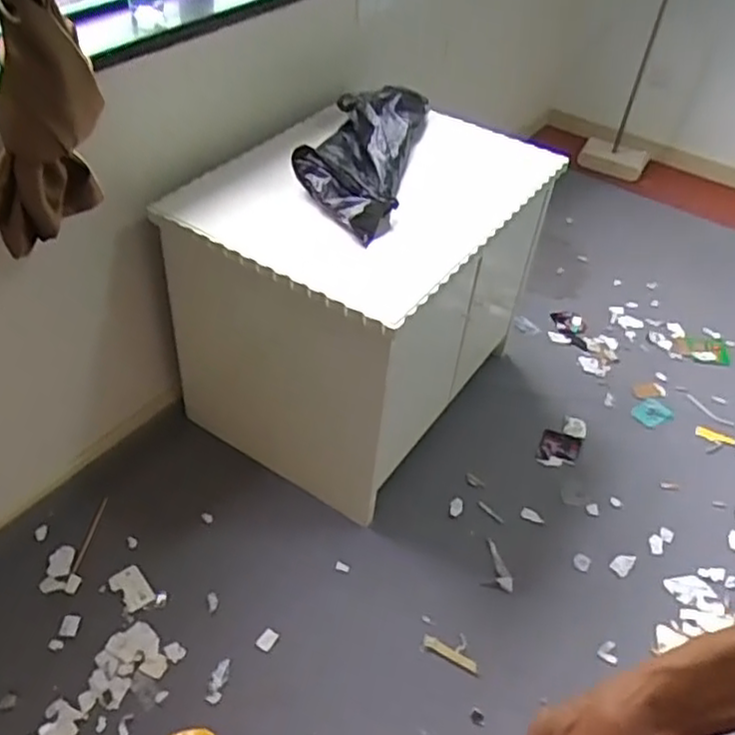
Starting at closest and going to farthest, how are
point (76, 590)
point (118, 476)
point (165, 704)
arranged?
point (165, 704)
point (76, 590)
point (118, 476)

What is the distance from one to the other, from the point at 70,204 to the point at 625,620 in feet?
4.49

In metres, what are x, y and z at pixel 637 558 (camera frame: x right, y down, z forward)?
(0.618, 0.438, 1.639)

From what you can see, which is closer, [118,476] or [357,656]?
[357,656]

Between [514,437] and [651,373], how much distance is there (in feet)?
1.79

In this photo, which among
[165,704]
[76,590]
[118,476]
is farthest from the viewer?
[118,476]

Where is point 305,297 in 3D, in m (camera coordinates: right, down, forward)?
(-0.116, -0.130, 1.326)

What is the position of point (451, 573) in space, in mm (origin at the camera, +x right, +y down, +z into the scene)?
(184, 450, 1563)

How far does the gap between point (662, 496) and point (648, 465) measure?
0.348ft

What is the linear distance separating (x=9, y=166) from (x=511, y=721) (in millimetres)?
1305

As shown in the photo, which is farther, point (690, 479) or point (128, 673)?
point (690, 479)

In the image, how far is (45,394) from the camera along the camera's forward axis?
1575 millimetres

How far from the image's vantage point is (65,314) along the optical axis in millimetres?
1530

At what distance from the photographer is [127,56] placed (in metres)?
1.45

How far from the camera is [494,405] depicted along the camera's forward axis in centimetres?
191.6

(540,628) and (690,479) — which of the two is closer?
(540,628)

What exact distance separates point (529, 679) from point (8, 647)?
40.25 inches

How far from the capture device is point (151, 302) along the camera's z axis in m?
1.62

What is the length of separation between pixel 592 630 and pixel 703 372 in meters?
0.97

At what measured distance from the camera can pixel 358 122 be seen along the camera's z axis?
1.77 meters

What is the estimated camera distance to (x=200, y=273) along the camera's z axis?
149.1 centimetres

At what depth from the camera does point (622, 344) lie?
2.22 metres

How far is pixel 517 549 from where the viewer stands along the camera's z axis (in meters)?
1.63
